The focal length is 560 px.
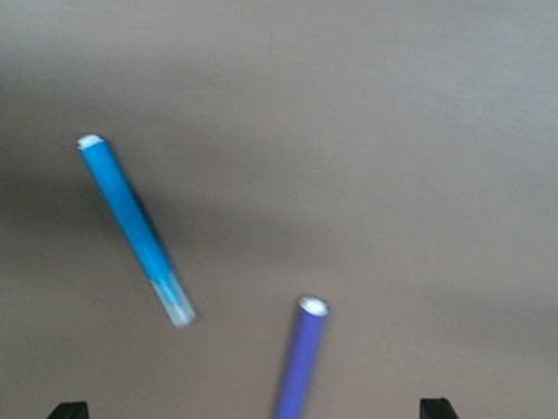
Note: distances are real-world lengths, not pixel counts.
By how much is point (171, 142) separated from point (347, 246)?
5.01 inches

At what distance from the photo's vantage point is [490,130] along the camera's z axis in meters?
0.329

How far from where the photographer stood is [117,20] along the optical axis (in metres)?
0.333

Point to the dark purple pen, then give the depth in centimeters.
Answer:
(297, 385), 36.6 centimeters

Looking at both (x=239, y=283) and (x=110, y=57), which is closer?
(x=110, y=57)

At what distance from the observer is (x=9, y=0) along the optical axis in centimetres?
33.6

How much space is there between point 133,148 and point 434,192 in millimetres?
188

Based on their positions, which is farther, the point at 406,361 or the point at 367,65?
the point at 406,361

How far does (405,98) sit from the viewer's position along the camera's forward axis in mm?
329

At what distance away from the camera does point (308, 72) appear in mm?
331

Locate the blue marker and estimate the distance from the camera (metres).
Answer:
(135, 229), 0.348 metres

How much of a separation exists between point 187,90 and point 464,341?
0.780ft

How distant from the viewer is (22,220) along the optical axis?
0.366 m

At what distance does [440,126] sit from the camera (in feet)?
1.086

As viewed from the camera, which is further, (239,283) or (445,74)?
(239,283)

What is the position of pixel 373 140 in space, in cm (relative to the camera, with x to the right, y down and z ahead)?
(5.7, -4.2, 33.7)

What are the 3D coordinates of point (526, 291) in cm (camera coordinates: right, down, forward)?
(15.7, 5.2, 34.9)

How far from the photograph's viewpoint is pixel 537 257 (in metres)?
0.344

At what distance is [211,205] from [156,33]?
0.109 meters
